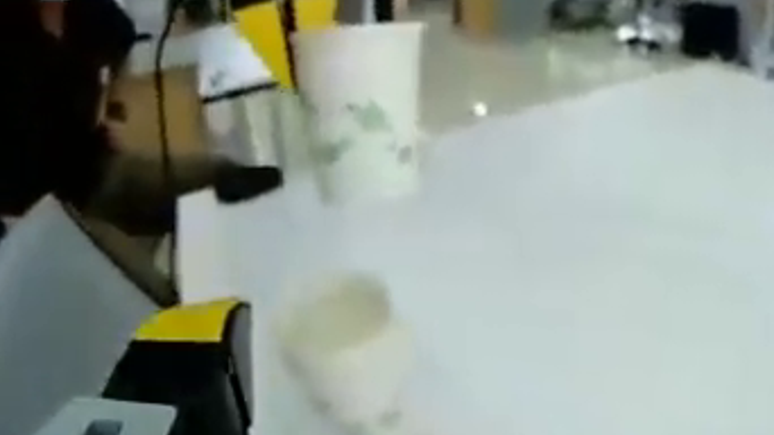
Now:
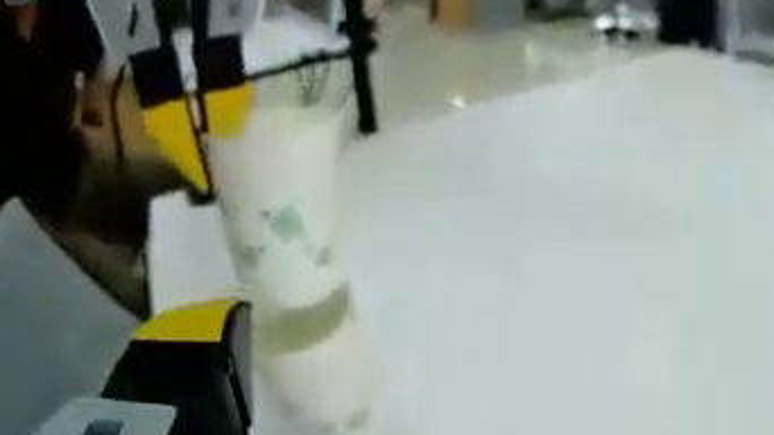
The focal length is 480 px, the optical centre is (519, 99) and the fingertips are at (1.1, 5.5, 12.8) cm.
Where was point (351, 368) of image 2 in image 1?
[387, 366]
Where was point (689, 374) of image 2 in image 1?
[701, 382]
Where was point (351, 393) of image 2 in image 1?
[385, 390]
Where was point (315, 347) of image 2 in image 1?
[357, 348]
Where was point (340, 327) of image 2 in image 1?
[379, 325]
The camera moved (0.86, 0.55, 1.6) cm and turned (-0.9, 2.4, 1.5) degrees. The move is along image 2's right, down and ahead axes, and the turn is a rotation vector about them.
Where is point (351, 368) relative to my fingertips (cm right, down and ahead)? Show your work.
Match in image 1: (387, 366)
Lens distortion: too large to triangulate
Depth ≈ 21.5 cm
Right of the camera ≈ -8.9 cm
Down from the camera ≈ 14.3 cm
Offset = (right, down, depth) - fingertips = (-8.9, 14.3, 21.5) - (1.1, 5.5, 12.8) = (-10.0, 8.8, 8.7) cm
Between the fingers? no
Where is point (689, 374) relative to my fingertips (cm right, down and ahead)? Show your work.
Match in image 1: (701, 382)
Lens distortion: too large to triangulate
Depth ≈ 27.6 cm
Right of the camera ≈ 11.7 cm
Down from the camera ≈ 18.9 cm
Offset = (right, down, depth) - fingertips = (11.7, 18.9, 27.6) - (1.1, 5.5, 12.8) = (10.6, 13.4, 14.8) cm
Between the fingers? no
